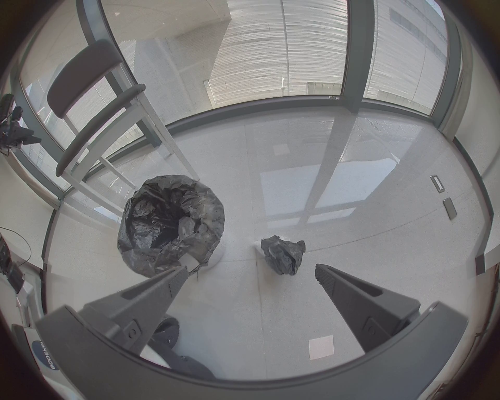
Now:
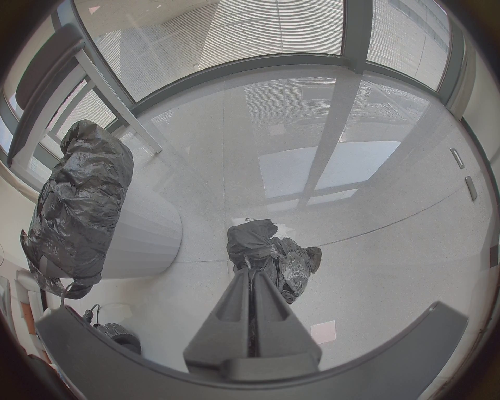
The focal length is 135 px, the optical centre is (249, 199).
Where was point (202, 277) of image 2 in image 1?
[240, 270]
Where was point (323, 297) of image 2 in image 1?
[312, 282]
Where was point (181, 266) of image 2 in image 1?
[224, 264]
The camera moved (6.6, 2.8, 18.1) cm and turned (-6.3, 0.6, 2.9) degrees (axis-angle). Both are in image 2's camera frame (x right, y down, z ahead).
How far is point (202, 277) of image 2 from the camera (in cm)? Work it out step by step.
In image 1: (240, 270)
Lens distortion: too large to triangulate
Depth by eye ≈ 22.9 cm
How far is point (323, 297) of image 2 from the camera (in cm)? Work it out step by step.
In image 1: (312, 282)
Lens distortion: too large to triangulate
Depth by eye ≈ 17.5 cm
